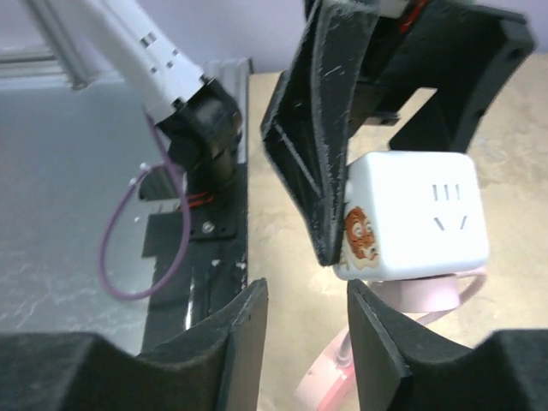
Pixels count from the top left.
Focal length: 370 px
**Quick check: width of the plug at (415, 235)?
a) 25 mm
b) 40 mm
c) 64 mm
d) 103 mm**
c

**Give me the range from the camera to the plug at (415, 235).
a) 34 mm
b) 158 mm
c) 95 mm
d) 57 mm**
b

